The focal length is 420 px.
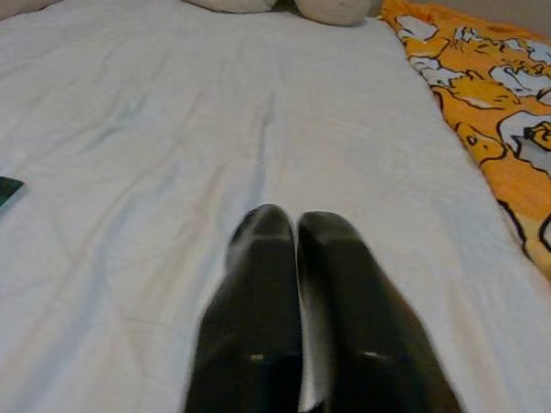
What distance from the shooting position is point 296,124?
1.794 feet

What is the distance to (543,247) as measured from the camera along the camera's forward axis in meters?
0.382

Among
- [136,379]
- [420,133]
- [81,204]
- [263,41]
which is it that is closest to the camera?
[136,379]

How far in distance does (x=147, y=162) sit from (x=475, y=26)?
106.3 cm

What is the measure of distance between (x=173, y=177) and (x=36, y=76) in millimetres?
310

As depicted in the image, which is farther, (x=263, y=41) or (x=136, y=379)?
(x=263, y=41)

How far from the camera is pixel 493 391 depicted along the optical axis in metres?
0.280

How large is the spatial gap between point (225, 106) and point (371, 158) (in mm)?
211

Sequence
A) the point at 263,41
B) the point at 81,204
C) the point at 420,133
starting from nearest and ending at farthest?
1. the point at 81,204
2. the point at 420,133
3. the point at 263,41

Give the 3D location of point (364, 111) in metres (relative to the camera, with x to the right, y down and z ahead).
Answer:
(0.132, -0.142, 0.608)

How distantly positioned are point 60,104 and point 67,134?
81 millimetres

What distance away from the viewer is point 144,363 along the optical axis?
264mm

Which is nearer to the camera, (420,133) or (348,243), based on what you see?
(348,243)

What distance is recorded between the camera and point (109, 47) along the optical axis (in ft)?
2.222

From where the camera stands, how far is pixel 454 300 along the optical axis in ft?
1.098

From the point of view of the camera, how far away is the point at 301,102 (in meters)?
0.605

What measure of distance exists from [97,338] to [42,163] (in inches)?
8.53

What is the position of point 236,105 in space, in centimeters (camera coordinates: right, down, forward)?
(-5.6, -14.2, 56.9)

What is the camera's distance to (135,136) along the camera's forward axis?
1.531 ft

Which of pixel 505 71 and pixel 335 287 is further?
pixel 505 71

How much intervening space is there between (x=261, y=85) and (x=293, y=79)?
0.226 feet

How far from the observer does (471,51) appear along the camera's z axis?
91.7 centimetres

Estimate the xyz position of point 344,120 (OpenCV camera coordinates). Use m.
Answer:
(0.097, -0.121, 0.576)
